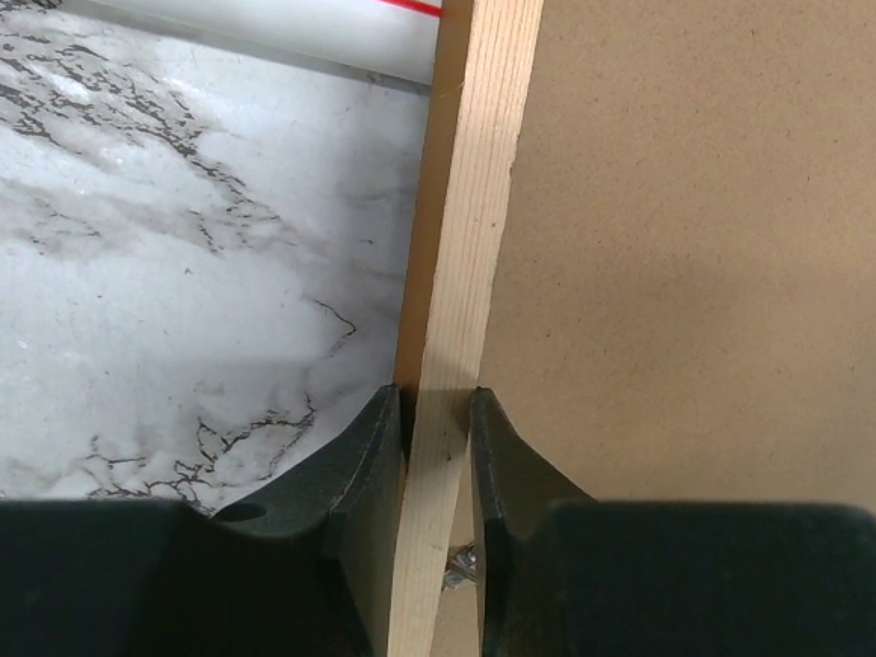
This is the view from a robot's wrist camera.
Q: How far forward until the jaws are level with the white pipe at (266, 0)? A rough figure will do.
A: Close to 5 centimetres.
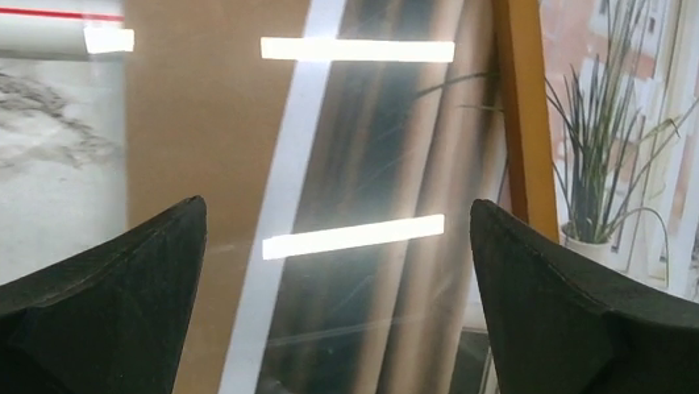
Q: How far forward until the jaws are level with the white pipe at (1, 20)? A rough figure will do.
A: Close to 9 centimetres.
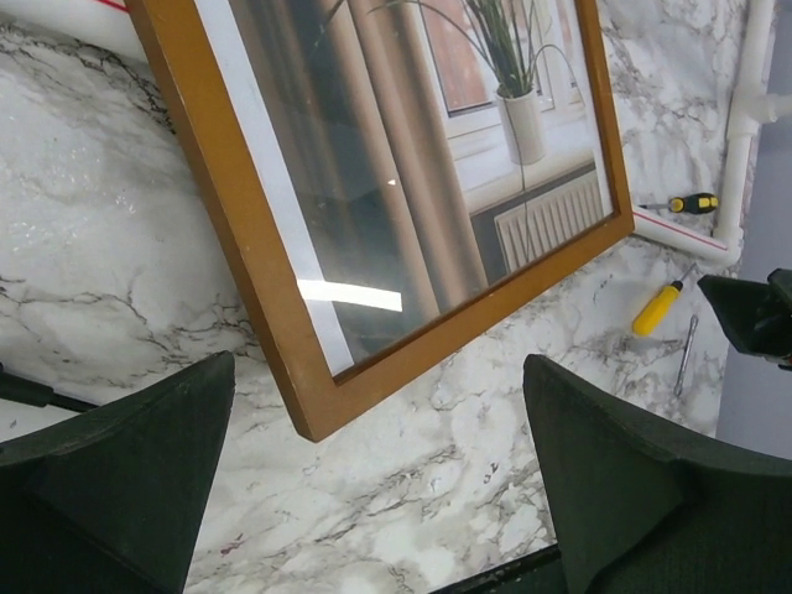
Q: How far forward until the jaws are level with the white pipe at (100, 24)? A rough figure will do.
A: Close to 13 centimetres.
